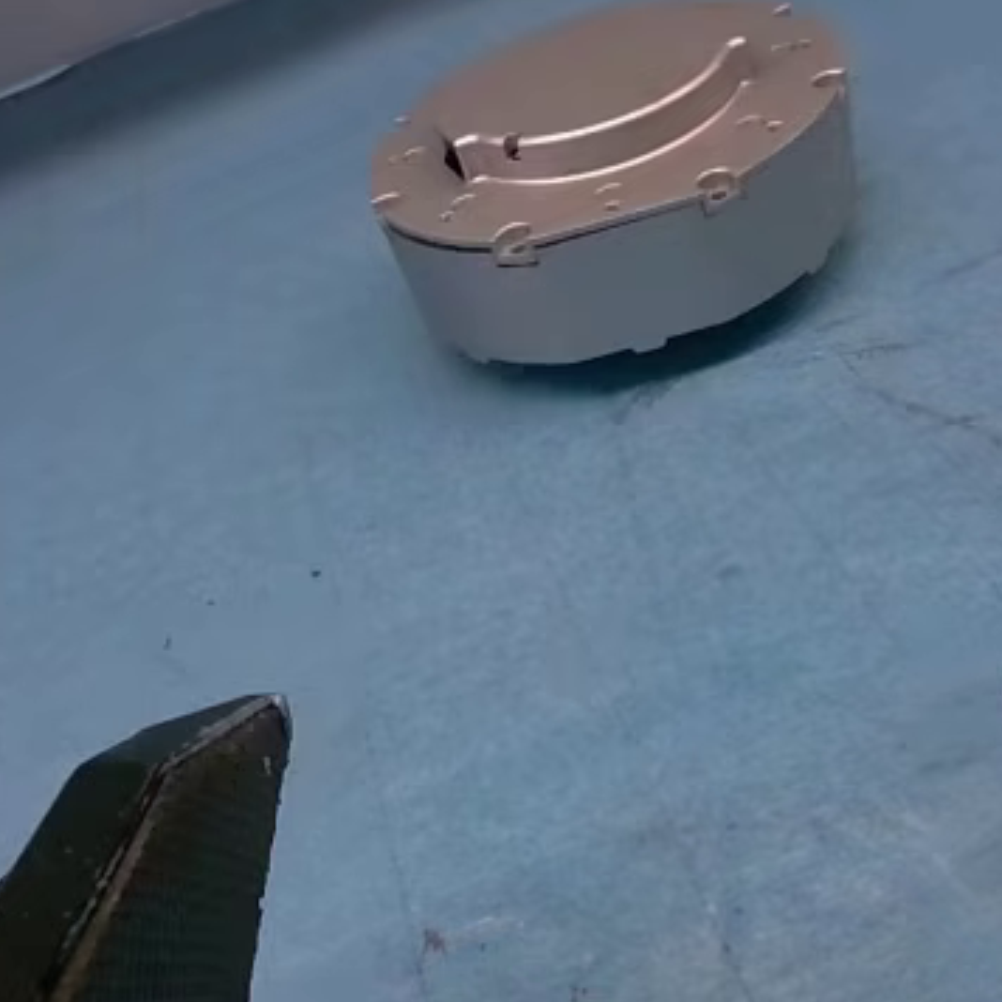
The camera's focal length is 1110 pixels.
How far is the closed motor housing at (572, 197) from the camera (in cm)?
21.5
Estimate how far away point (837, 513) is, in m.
0.183
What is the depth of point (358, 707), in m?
0.177
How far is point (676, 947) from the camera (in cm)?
13.6
